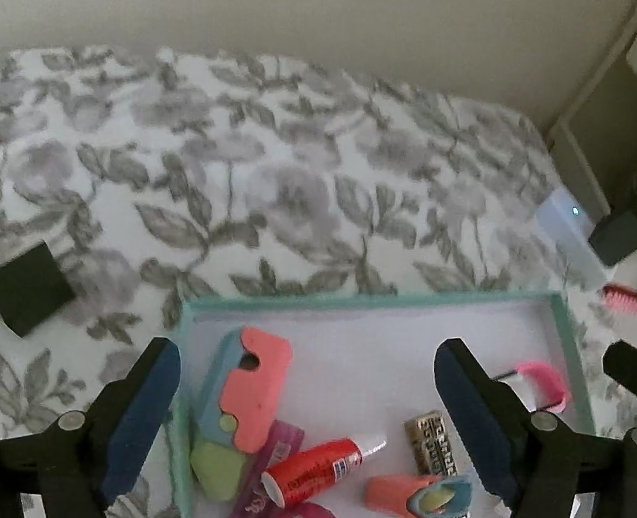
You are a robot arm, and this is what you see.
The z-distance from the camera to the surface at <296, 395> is 8.7 in.
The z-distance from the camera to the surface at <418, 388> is 9.4 in.
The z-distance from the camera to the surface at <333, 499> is 7.6 in.
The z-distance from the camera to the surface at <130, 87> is 12.3 in.
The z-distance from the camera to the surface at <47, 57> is 12.3 in.
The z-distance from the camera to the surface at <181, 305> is 9.1 in.
